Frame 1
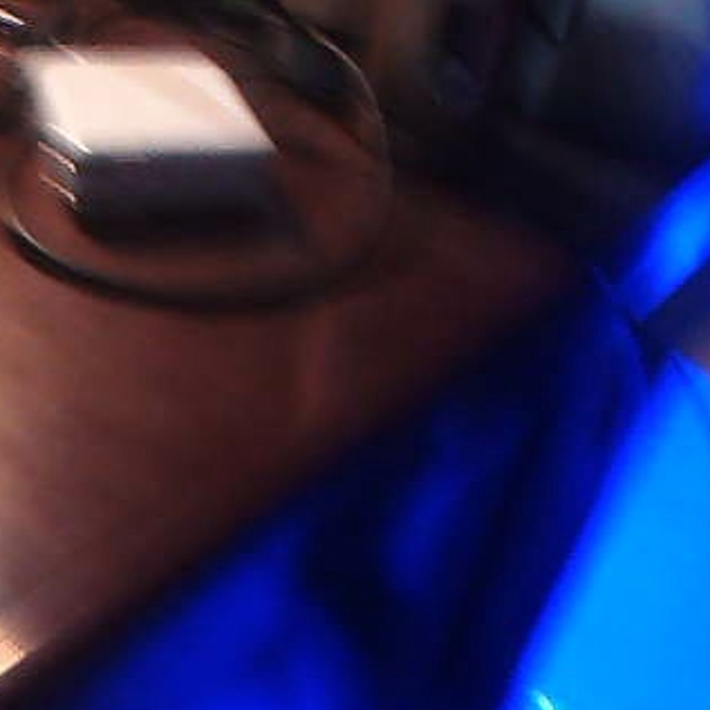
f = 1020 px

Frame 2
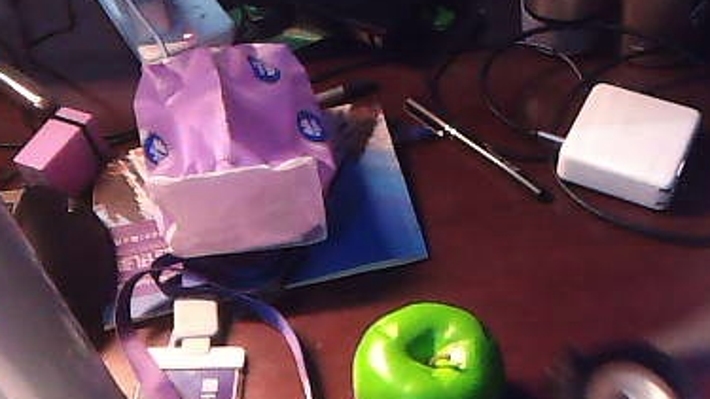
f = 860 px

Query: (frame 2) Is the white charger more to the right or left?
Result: right
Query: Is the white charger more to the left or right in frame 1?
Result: left
